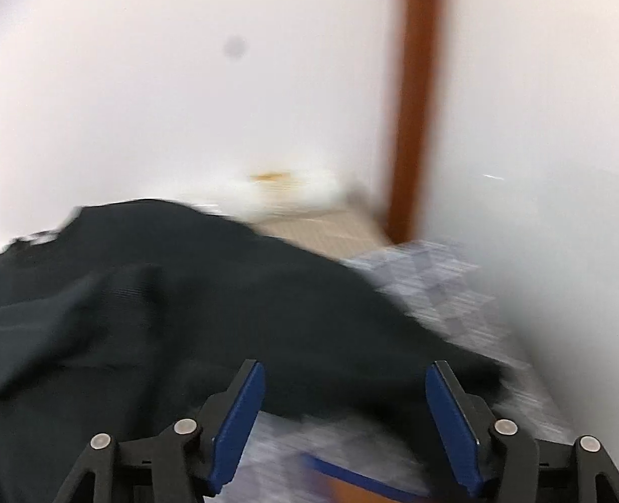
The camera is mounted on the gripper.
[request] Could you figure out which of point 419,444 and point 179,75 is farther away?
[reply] That would be point 179,75.
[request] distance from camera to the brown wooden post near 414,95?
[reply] It's 39.0 cm away.
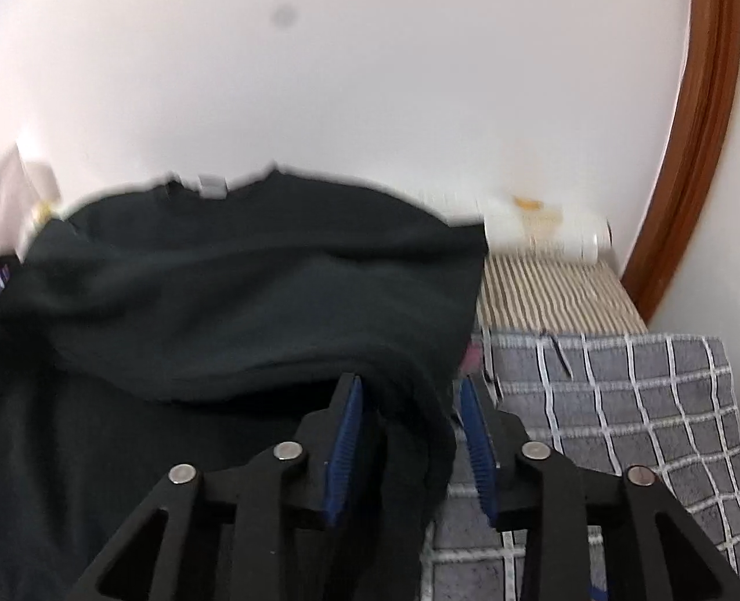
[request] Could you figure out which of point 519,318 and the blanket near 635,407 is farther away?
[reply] That would be point 519,318.
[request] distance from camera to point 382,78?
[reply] It's 33.3 cm away.
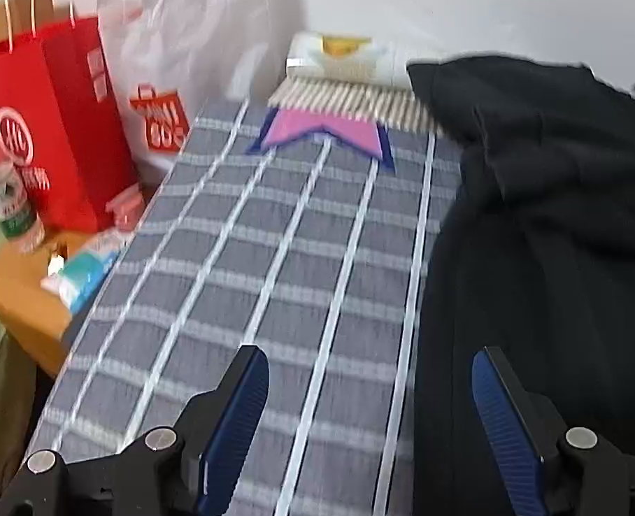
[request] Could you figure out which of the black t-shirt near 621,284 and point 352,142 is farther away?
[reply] That would be point 352,142.
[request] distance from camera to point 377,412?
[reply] It's 20.2 cm away.
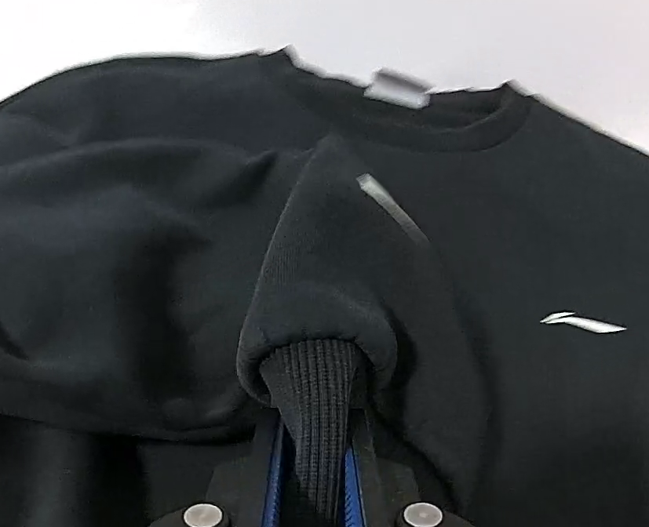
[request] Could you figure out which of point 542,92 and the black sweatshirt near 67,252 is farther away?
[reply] That would be point 542,92.
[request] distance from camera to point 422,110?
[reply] It's 28.7 cm away.
